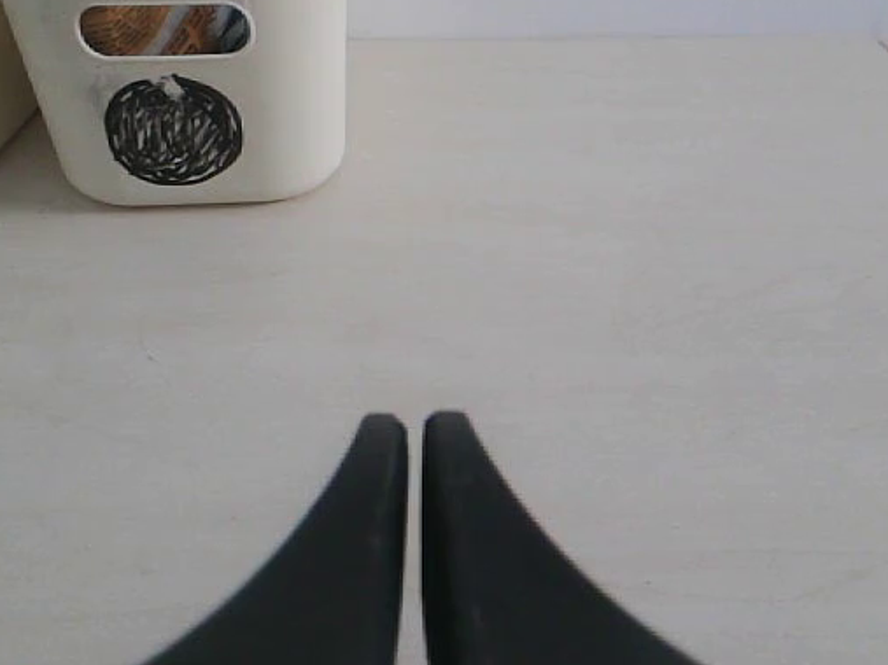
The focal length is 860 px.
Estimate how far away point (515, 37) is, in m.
0.663
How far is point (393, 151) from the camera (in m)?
0.525
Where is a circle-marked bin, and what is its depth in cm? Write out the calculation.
Location: (246, 125)
Opposite edges: (16, 32), (345, 32)
Size in pixels = 345 - 16 = 329 px
Real size: about 15.7 cm
Distance = focal length * real size / size in pixels = 860 * 15.7 / 329 = 41.0 cm
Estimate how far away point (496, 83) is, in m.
0.601
